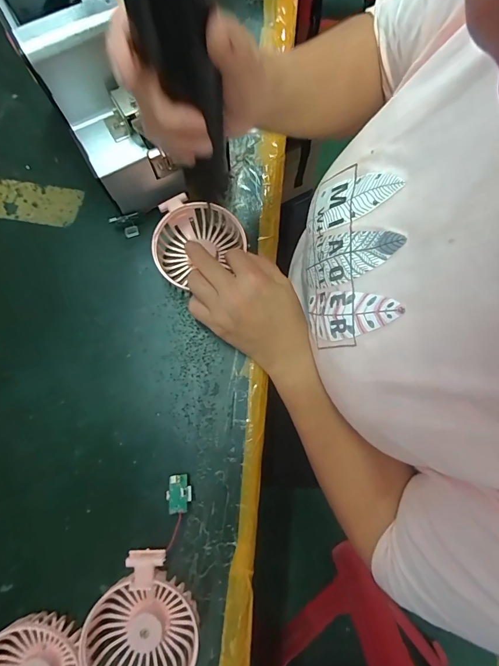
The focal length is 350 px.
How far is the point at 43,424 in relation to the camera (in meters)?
0.34

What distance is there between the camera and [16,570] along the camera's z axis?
32.1cm

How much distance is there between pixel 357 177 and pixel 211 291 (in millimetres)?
150

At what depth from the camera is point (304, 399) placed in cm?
31.9

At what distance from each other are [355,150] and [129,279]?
24.4 cm

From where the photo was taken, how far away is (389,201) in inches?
9.59

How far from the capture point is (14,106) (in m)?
0.40

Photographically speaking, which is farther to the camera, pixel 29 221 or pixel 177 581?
pixel 29 221

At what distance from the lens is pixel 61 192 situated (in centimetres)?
38.1

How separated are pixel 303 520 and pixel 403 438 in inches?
28.25

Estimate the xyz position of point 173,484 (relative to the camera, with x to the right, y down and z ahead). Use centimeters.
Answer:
(-6.8, 13.4, 32.3)

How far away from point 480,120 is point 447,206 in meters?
0.05

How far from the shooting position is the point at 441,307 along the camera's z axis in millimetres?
214

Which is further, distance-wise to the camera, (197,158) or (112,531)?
(112,531)

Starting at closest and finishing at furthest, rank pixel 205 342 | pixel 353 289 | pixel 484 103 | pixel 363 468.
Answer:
pixel 484 103 < pixel 353 289 < pixel 363 468 < pixel 205 342

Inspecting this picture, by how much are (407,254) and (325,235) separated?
0.243ft

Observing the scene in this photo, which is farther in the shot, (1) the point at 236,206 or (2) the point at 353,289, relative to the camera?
(1) the point at 236,206

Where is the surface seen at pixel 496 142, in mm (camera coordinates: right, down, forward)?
(137, -106, 188)

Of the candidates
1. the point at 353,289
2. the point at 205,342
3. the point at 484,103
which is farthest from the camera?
the point at 205,342

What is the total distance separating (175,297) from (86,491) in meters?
0.20

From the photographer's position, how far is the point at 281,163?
0.39 m

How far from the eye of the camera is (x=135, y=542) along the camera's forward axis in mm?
318

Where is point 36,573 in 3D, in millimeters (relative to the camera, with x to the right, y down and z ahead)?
(-185, 208, 321)
